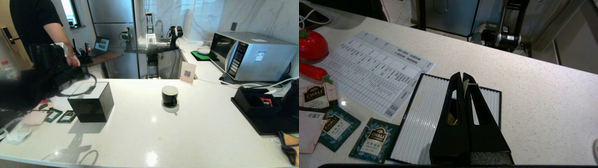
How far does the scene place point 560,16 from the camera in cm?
123.1

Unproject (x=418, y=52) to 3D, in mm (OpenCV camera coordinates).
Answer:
(-97, -104, 476)

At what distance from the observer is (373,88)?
38.7 cm

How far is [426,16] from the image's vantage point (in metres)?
1.66

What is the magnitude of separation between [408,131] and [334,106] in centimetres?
26.5

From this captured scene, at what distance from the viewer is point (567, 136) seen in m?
0.37

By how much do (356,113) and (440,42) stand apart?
322mm

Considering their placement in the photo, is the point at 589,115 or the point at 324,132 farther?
the point at 589,115

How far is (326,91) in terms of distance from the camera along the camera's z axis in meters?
0.36

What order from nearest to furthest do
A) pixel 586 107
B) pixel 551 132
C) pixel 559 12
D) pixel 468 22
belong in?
pixel 551 132
pixel 586 107
pixel 559 12
pixel 468 22

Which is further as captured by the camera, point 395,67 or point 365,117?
point 395,67

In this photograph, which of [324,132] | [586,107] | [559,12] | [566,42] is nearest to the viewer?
[324,132]

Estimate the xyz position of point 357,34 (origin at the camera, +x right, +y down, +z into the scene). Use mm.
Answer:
(-305, -170, 494)

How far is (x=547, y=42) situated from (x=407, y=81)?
4.592 ft

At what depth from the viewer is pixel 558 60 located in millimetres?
1112

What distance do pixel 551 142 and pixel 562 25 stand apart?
47.27 inches

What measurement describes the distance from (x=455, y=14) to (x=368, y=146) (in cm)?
153.8

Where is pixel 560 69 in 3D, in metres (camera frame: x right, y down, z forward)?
(0.363, -0.055, 0.494)

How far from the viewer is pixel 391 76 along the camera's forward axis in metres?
0.41

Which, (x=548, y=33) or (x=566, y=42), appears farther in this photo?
(x=548, y=33)

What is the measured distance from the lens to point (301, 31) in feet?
1.26

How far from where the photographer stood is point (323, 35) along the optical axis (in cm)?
47.5

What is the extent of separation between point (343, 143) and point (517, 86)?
0.45m
